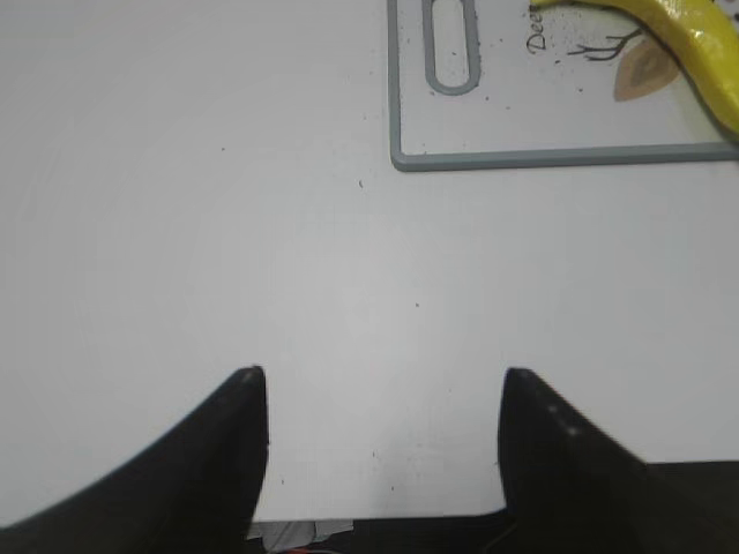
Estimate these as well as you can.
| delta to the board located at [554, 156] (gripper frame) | Right 12.0 centimetres / up 0.3 centimetres / forward 28.7 centimetres. |
